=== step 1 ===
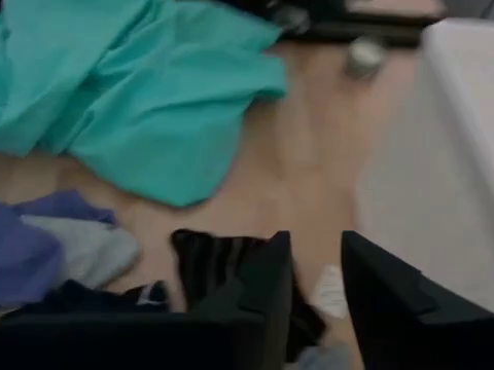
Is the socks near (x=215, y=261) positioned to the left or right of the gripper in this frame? left
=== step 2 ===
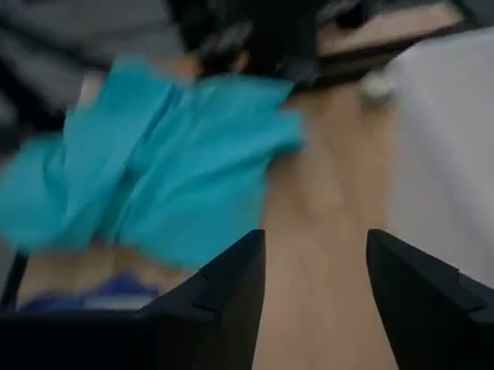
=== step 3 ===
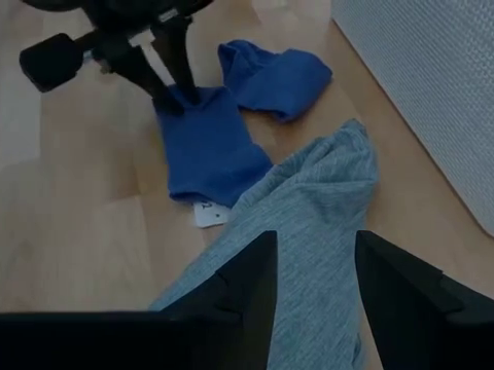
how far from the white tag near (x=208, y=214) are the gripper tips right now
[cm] 18.8
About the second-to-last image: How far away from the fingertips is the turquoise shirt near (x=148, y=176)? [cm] 32.2
